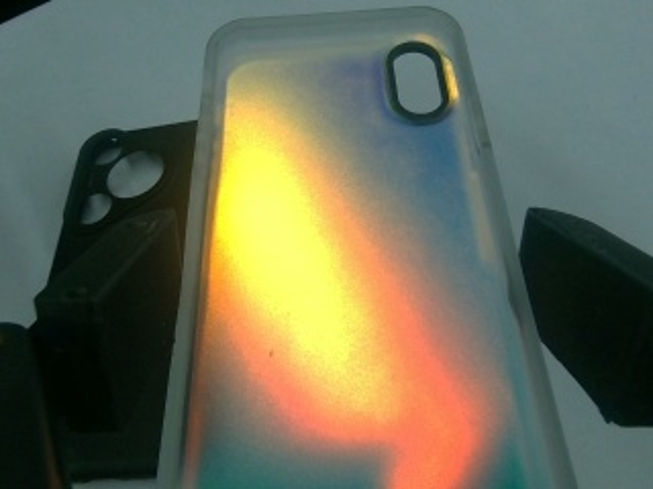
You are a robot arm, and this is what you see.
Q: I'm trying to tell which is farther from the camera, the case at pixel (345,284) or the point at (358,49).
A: the point at (358,49)
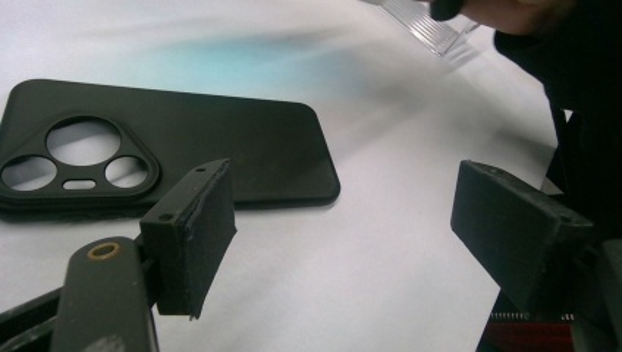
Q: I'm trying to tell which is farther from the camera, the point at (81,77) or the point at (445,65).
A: the point at (445,65)
